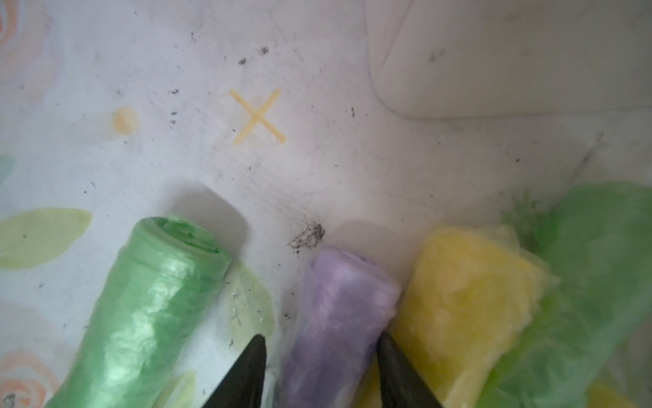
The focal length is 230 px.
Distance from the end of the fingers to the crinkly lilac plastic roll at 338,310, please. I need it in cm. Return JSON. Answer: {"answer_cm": 2.4}
